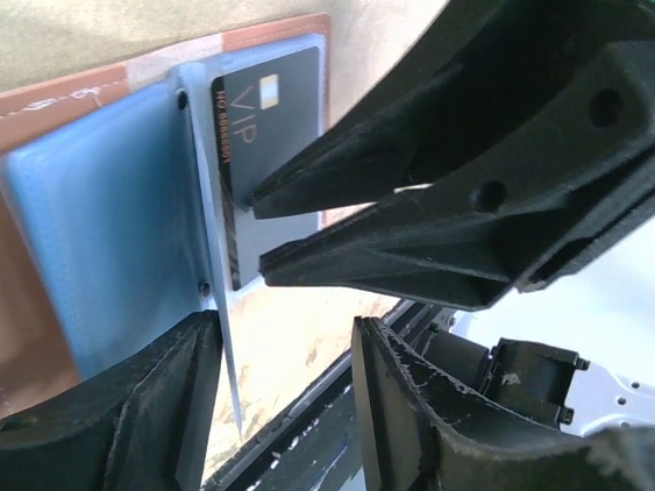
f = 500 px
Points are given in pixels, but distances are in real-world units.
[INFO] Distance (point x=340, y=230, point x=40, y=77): 3 inches
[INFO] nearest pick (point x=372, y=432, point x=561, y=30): point x=372, y=432
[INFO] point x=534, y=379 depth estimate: 17 inches
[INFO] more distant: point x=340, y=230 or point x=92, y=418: point x=340, y=230
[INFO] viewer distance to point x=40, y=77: 5 inches
